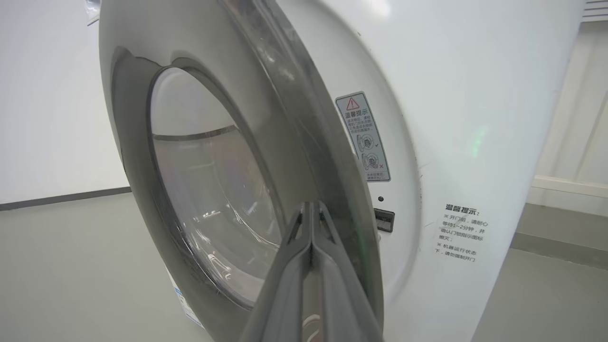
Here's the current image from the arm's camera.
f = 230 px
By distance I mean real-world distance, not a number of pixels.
<question>Report the point-to-point distance between the point at [356, 55] and the point at [403, 35].</question>
<answer>1.2 in</answer>
<question>Find which of the point at [37, 157] and the point at [356, 27] lies farther from the camera.</question>
<answer>The point at [37, 157]</answer>
<question>Need depth of the point at [356, 55] from the camera.</question>
<answer>6.2 in</answer>
<question>Distance of the point at [356, 27] relative to the point at [318, 33]?</question>
<answer>1.1 in</answer>
<question>For the point at [318, 33] and the point at [403, 35], how much farther from the camera is the first?</question>
<answer>0.9 in</answer>
